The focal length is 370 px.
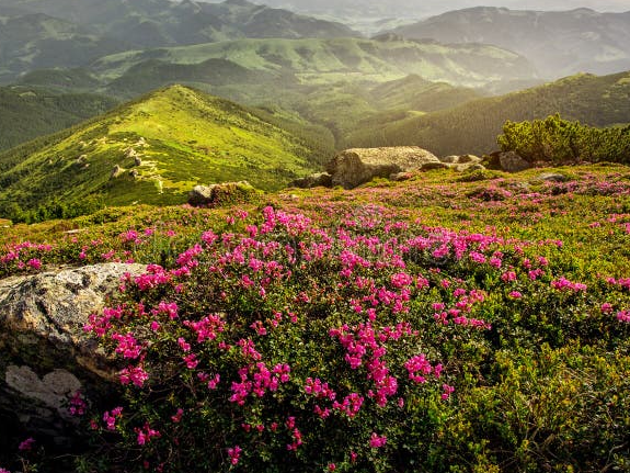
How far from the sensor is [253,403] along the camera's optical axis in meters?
6.15

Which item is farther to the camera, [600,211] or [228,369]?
[600,211]

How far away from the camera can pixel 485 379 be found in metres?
7.47

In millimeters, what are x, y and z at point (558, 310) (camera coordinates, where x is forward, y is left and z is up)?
(9011, -5649, -1710)

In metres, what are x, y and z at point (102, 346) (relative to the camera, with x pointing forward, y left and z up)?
(6.58, 3.82, -1.97)

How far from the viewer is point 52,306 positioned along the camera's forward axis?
22.7 feet

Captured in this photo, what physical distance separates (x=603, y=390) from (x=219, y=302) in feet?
23.2

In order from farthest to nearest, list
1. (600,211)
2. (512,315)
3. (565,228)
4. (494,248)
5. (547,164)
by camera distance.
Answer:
(547,164) → (600,211) → (565,228) → (494,248) → (512,315)

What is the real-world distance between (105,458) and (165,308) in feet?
8.41

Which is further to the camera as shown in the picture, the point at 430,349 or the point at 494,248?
the point at 494,248

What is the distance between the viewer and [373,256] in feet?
33.6

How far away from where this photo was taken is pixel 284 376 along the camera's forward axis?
6371mm

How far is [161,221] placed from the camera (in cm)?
1562

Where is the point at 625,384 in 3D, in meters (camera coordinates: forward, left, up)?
(6.69, -5.29, -2.53)

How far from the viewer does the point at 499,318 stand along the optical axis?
8736 mm

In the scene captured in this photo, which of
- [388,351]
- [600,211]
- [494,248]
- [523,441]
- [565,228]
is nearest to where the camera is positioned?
[523,441]

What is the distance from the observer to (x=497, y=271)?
34.1 ft

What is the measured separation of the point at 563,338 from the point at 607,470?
10.9 ft

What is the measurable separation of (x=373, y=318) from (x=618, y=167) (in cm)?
5483

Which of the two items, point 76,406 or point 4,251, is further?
point 4,251

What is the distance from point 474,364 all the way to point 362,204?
46.4 feet

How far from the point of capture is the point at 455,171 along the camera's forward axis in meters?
53.1

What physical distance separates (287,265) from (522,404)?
550 cm
